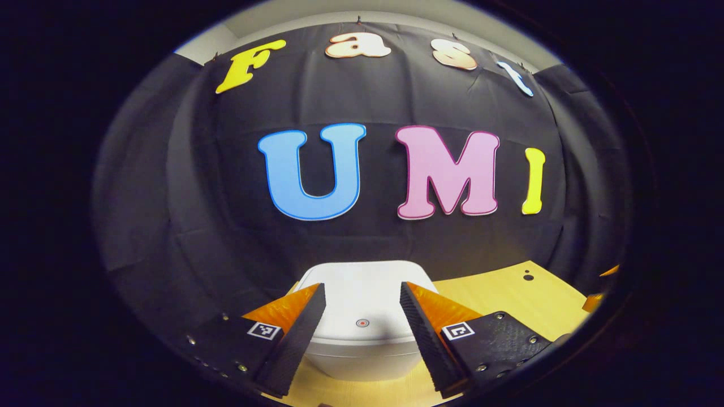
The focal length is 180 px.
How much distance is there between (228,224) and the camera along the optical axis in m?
0.544

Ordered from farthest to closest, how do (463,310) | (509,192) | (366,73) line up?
(509,192)
(366,73)
(463,310)

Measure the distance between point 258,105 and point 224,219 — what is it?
475 mm

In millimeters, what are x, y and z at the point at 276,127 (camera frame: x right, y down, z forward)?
(-258, -275, 442)

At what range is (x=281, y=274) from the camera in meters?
0.614

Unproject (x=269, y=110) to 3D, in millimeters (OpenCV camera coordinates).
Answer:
(-289, -345, 425)

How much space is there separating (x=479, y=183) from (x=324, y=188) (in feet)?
1.588

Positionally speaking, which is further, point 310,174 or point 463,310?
point 310,174

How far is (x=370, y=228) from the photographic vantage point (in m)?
0.543

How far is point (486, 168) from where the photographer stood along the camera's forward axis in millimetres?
474

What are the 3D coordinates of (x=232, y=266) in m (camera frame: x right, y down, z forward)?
(-0.555, 0.278, 0.586)

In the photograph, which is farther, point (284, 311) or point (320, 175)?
point (320, 175)

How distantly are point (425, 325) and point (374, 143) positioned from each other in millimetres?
479

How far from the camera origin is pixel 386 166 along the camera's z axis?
19.14 inches

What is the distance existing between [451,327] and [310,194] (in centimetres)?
49.6

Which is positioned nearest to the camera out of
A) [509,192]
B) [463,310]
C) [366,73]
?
[463,310]

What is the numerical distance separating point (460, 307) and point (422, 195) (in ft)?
1.457

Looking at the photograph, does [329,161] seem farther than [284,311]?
Yes

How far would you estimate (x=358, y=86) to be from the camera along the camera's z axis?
16.49 inches

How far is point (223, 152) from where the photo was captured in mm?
455

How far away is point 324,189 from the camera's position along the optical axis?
0.502 metres

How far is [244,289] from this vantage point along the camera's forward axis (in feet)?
2.010

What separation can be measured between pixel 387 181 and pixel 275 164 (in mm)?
330
